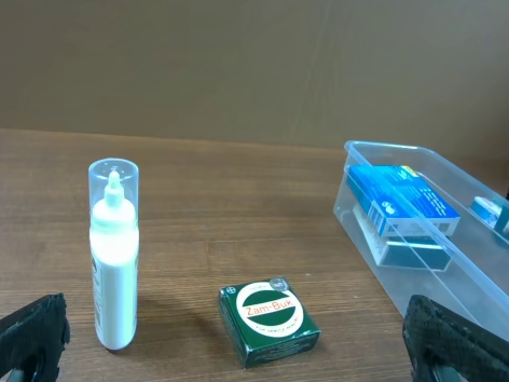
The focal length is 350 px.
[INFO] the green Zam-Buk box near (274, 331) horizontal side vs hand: right
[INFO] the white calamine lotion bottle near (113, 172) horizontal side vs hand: left
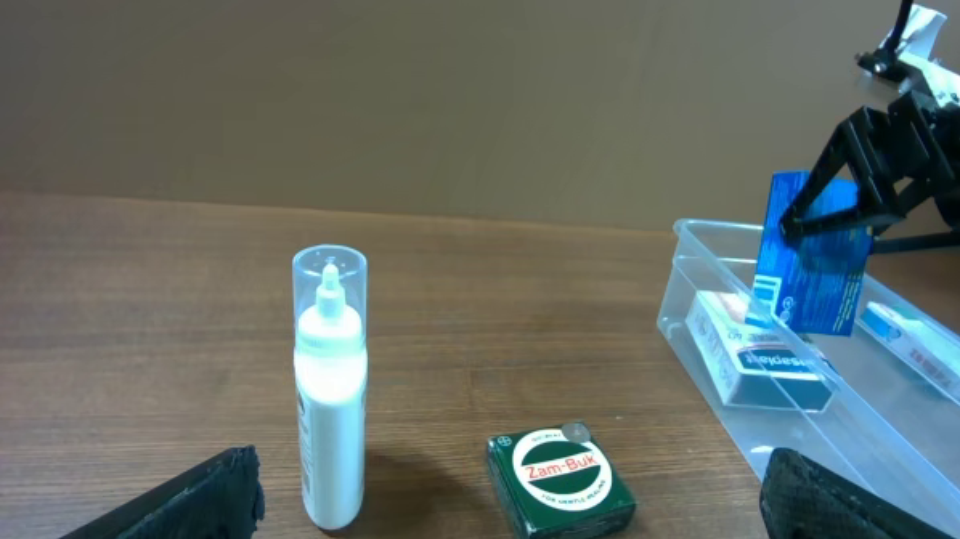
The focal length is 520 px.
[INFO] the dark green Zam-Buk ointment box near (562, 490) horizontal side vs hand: right
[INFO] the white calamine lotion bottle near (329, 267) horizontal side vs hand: left
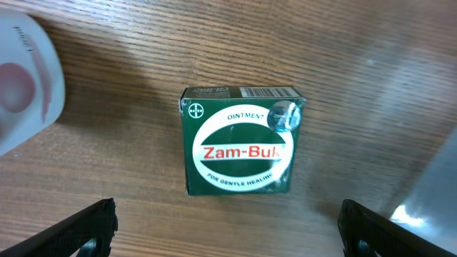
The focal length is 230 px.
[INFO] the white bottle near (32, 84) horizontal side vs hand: left
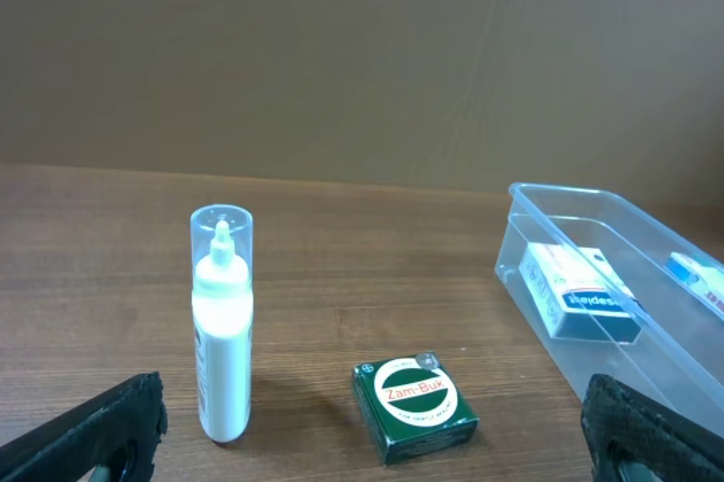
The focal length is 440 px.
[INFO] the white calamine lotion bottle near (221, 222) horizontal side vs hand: left
